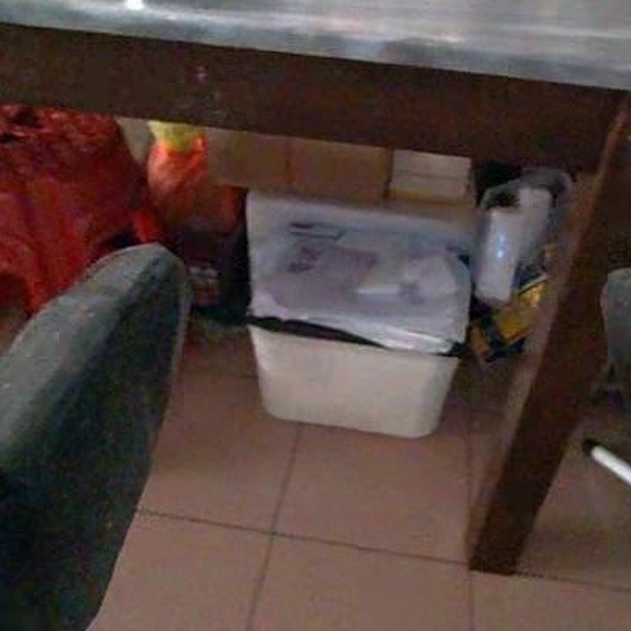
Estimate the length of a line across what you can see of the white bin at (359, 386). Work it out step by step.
Physical size ≈ 28.8 cm
Edges: (258, 371), (444, 399)
Size in the image = sqrt((444 - 258)^2 + (399 - 371)^2) = 188 px
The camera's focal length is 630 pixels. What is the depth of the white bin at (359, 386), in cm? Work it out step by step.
Depth = focal length * physical size / size in the image = 630 * 28.8 / 188 = 96.5 cm
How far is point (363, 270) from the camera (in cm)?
94.3
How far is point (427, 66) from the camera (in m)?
0.429
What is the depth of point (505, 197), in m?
1.021
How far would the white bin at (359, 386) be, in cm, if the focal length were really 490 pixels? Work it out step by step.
Depth = focal length * physical size / size in the image = 490 * 28.8 / 188 = 75.1 cm
